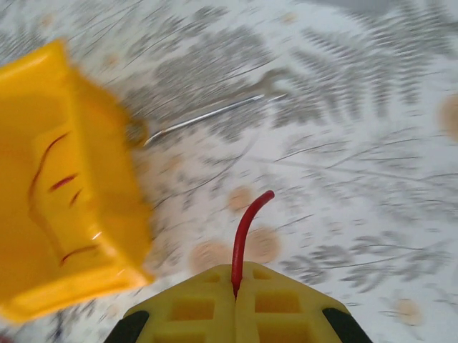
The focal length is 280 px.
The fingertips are 12.3 cm off the table.
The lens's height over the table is 21.8 cm.
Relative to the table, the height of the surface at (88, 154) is 7.4 cm.
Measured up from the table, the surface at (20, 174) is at 2.2 cm.
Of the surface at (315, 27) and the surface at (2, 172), the surface at (2, 172) is higher.
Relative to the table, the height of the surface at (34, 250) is 1.9 cm.
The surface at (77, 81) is 7.0 cm above the table.
